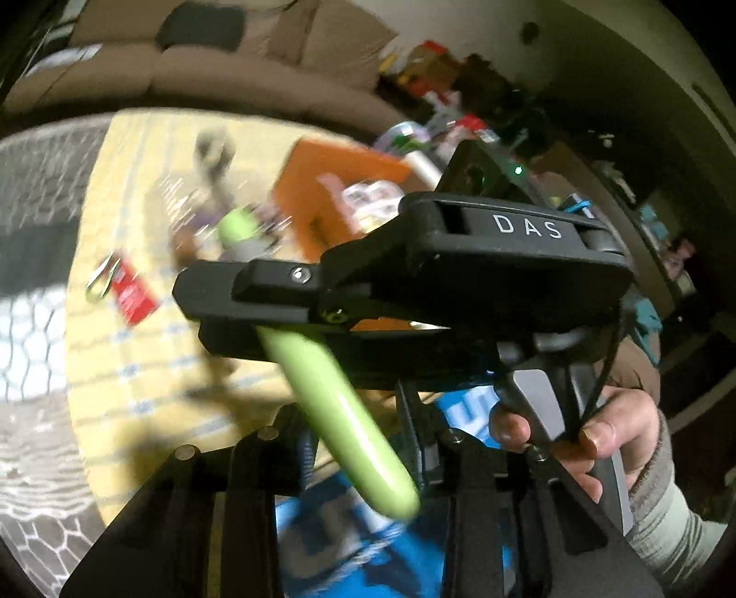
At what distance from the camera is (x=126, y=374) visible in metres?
0.14

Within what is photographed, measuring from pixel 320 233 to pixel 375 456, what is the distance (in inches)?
8.32

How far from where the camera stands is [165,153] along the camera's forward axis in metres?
0.27

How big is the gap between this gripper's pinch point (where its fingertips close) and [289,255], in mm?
174

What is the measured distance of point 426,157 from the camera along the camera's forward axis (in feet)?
1.58

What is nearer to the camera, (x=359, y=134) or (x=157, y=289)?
(x=157, y=289)

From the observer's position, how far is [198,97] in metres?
0.60

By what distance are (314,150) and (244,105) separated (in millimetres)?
741

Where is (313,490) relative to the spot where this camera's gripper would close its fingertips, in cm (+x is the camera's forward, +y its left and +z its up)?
(4.1, 3.4, -9.8)

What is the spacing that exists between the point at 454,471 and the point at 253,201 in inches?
12.94

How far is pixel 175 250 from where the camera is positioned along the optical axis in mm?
215

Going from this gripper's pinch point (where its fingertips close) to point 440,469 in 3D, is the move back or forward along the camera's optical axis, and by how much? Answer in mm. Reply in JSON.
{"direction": "back", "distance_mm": 65}

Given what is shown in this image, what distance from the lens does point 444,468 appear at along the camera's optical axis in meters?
0.07

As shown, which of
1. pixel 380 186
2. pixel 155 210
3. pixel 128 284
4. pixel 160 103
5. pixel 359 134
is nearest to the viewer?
pixel 128 284

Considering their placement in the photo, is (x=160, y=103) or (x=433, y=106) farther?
(x=433, y=106)

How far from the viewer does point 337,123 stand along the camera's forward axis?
3.215ft

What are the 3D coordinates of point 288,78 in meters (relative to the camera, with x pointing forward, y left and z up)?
(0.766, 0.268, 0.831)

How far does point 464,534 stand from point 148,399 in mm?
198

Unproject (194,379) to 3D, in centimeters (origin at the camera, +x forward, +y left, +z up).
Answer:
(17.4, 12.0, -5.3)

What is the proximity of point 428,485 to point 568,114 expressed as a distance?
10.521ft

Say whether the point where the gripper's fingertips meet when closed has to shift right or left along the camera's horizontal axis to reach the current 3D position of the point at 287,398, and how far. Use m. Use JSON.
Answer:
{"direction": "left", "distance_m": 0.057}

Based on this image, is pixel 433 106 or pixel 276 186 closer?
pixel 276 186

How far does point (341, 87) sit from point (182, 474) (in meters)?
1.39

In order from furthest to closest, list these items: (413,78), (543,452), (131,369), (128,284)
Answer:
1. (413,78)
2. (128,284)
3. (131,369)
4. (543,452)

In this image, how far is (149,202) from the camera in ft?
0.72

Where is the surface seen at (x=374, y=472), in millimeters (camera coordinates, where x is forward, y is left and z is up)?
(67, -3, -45)

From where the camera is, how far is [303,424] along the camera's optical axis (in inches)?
3.30
